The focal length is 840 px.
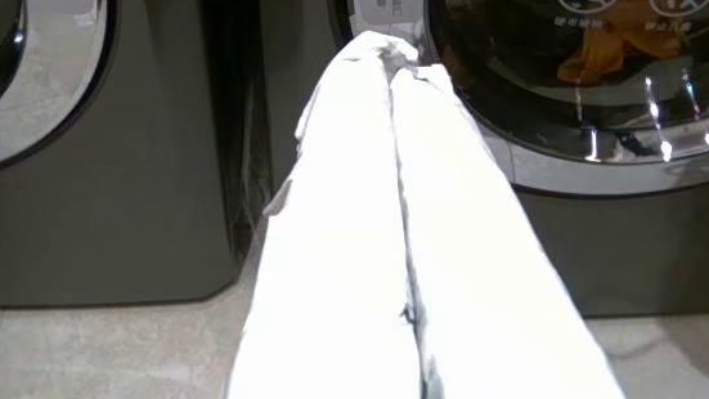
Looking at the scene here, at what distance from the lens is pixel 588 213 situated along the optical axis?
3.092 ft

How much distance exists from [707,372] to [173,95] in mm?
761

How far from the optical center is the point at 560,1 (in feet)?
2.31

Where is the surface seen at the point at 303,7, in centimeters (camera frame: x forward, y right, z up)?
(70.6, -4.5, 16.4)

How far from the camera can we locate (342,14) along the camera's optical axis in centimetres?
70.7

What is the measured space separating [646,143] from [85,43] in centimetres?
54.9

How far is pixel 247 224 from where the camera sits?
1.07 meters

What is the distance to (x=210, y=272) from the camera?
1088 millimetres

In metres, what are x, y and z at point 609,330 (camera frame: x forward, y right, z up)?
(1.142, 0.330, -0.168)

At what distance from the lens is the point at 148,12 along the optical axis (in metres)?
0.72

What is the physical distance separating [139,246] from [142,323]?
0.15 metres

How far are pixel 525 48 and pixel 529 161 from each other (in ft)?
0.44

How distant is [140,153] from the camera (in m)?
0.87

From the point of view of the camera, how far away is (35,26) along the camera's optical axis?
0.70 m

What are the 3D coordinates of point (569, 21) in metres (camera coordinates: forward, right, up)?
(0.724, 0.182, 0.153)

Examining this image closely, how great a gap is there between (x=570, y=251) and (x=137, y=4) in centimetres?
57.4

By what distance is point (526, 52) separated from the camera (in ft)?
2.51
